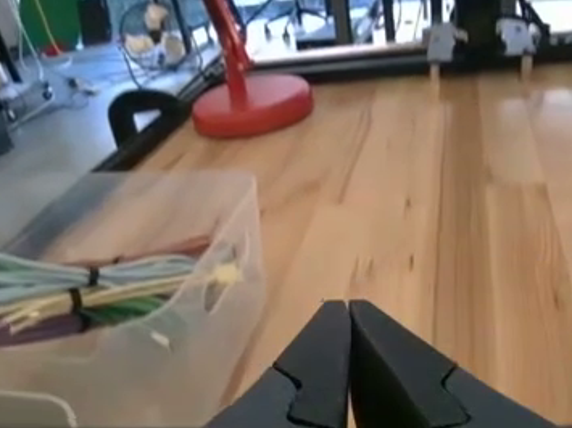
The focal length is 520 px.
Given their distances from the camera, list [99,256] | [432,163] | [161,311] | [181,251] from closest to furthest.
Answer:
[161,311]
[181,251]
[99,256]
[432,163]

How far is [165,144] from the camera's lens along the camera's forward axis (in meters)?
0.624

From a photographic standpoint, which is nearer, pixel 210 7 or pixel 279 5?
pixel 210 7

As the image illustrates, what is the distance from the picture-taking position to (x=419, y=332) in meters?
0.286

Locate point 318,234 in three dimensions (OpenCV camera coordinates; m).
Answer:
(0.024, 0.016, 0.394)

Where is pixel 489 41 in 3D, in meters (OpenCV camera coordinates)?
(0.248, -0.211, 0.638)

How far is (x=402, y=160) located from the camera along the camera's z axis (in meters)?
0.475

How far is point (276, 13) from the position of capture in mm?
4079

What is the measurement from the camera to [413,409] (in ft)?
0.204

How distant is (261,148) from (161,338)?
357mm

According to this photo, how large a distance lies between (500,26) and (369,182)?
32.6 centimetres

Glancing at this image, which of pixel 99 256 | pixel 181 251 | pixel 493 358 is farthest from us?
pixel 99 256

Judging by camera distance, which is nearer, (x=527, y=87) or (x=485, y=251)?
(x=485, y=251)

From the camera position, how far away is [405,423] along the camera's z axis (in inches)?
2.56

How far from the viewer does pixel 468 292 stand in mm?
308

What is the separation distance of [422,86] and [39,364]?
53.9 cm

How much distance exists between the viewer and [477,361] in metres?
0.262

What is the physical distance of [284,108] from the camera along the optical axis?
59.8cm

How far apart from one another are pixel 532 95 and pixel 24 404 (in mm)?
547

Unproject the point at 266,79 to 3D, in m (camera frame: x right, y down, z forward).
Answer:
(-0.024, -0.172, 0.680)

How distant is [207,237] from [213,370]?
10.2 cm

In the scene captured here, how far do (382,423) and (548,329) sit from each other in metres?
0.234

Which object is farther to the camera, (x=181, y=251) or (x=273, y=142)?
(x=273, y=142)
